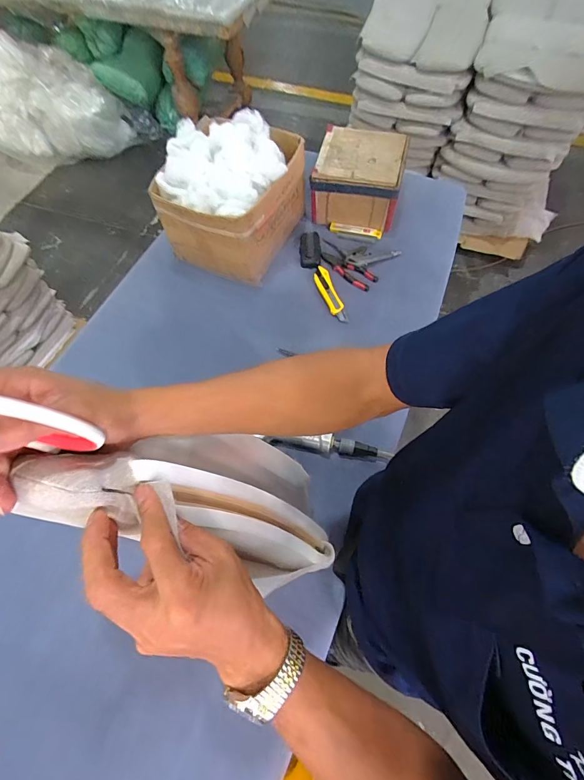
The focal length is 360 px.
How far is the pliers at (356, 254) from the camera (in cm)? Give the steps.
Edge pixels: (321, 241), (402, 254)
Actual span across the view ~ 20.6 cm
Apparent span = sqrt((402 - 321)**2 + (254 - 241)**2) = 82 px
Distance = focal length * actual span / apparent span = 360 * 20.6 / 82 = 90.4 cm
